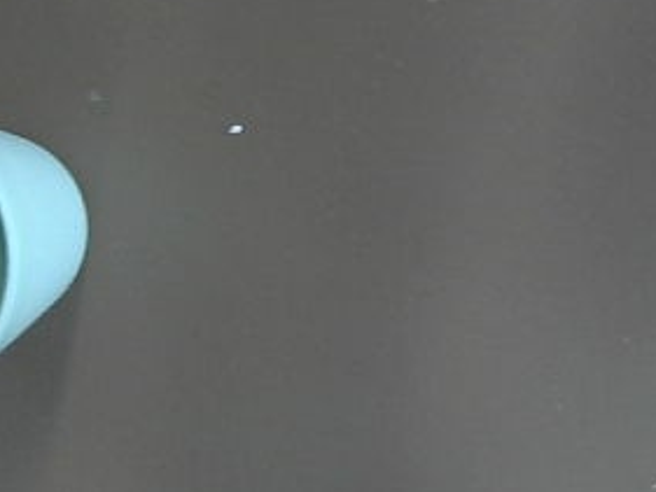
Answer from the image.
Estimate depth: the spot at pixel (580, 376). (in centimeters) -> The spot at pixel (580, 376) sits about 32.1 centimeters away.
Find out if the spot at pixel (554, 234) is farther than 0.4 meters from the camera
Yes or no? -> no
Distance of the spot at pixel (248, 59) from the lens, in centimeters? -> Its depth is about 32.3 centimeters.
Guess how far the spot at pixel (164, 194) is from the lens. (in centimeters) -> I'd estimate 33.1 centimeters.
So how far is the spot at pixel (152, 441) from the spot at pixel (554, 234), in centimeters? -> Straight line: 13.6 centimeters.
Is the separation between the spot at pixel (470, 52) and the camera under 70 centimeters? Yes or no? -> yes
